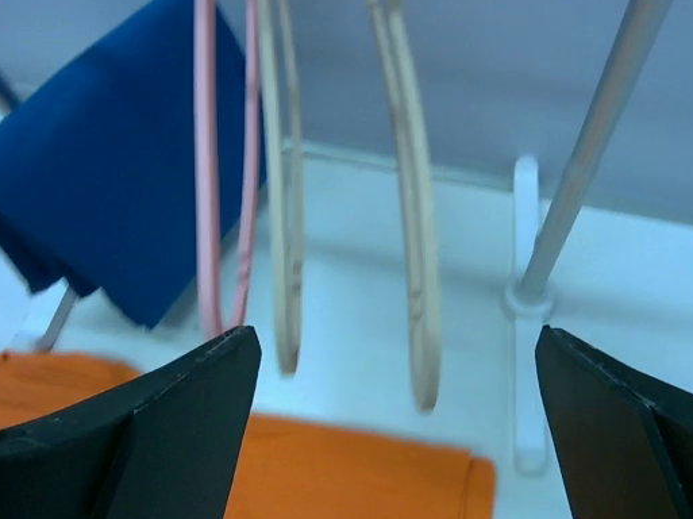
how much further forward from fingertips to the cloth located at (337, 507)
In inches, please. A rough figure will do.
Looks like 3 in.
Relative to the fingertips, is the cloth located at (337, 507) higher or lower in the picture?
In the picture, the cloth located at (337, 507) appears lower than the fingertips.
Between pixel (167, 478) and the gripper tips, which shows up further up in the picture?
The gripper tips are further up in the picture.
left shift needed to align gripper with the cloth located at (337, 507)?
Yep.
